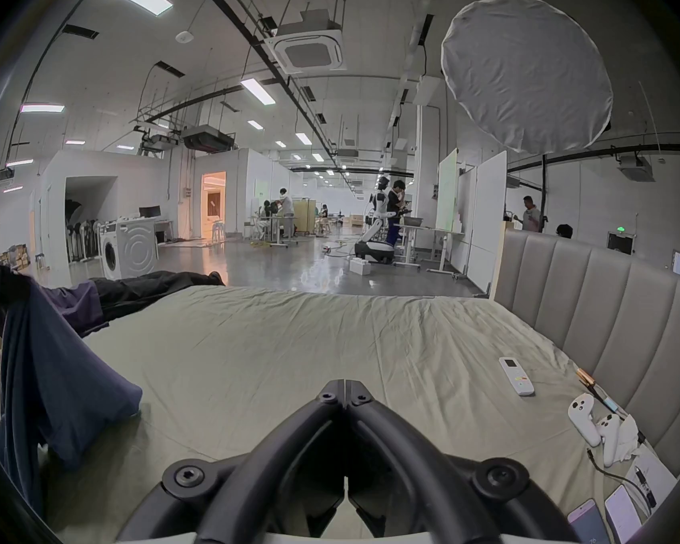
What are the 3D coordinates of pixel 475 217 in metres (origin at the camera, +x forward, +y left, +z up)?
(2.906, -1.979, 0.836)

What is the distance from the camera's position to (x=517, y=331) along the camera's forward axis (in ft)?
2.02

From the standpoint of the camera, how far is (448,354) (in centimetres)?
52.6

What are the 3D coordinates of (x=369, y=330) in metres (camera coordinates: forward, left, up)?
(0.656, -0.087, -0.174)

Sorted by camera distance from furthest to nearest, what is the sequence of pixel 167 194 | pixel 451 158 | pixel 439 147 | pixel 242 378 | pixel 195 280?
pixel 167 194 → pixel 439 147 → pixel 451 158 → pixel 195 280 → pixel 242 378

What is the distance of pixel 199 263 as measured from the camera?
389.1 centimetres

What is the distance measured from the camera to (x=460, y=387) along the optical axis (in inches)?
15.83

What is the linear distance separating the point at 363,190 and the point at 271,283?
515.3 cm

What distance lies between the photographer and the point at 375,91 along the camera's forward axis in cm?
517.6

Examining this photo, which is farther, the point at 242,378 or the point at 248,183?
the point at 248,183

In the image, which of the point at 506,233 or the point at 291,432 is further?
the point at 506,233

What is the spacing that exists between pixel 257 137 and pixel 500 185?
744.4cm

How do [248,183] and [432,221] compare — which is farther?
[248,183]

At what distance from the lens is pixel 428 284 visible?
116.49 inches

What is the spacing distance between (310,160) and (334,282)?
19.386 ft

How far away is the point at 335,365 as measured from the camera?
1.609 ft

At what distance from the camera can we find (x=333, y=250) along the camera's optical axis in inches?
199.20

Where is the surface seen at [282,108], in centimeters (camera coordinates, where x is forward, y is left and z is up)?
(569.5, 178.8, 503.4)

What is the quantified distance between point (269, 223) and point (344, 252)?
8.245 ft

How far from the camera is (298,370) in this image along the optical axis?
1.516 feet

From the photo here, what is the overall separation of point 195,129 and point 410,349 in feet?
24.93

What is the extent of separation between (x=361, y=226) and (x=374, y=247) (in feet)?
10.29

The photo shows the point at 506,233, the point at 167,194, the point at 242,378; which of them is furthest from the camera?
the point at 167,194
